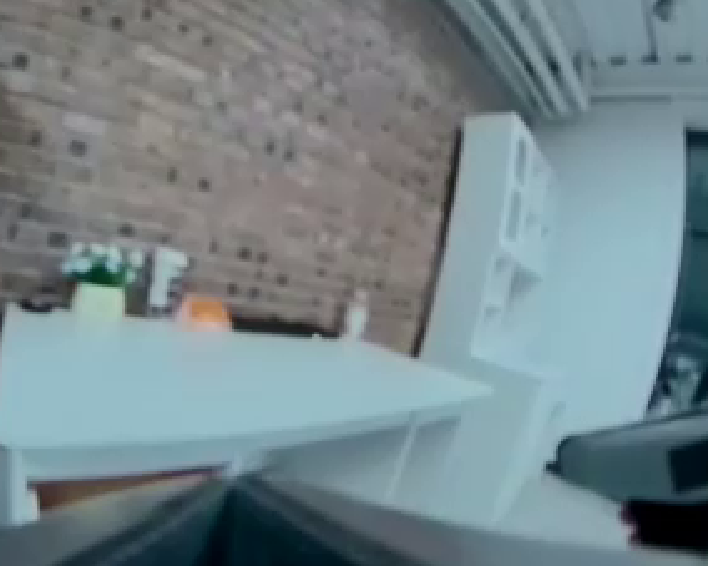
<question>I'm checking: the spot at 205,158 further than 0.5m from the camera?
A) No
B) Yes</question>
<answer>B</answer>
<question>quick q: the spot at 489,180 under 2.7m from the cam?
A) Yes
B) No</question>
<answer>A</answer>
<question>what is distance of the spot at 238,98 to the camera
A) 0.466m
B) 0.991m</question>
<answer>B</answer>
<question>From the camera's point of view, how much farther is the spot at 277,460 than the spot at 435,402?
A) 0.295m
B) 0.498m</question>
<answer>A</answer>
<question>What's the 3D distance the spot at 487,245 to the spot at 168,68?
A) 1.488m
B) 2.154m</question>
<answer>A</answer>
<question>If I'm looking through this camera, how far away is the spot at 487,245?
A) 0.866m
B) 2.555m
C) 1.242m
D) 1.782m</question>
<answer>D</answer>
